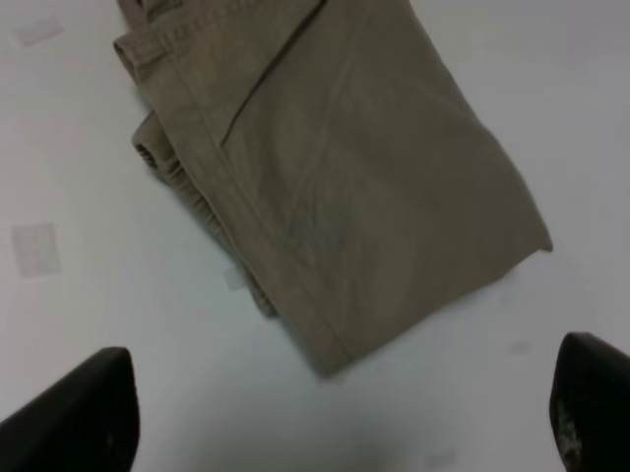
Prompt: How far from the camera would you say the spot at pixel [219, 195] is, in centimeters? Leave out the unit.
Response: 34.0

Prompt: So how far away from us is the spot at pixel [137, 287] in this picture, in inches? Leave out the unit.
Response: 13.5

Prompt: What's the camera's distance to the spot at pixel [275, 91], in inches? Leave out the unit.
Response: 14.7

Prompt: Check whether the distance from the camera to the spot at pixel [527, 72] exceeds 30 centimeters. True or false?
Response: true

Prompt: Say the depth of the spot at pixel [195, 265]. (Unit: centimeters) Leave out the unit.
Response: 36.3

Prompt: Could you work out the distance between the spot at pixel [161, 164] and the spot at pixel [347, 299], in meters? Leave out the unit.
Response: 0.132

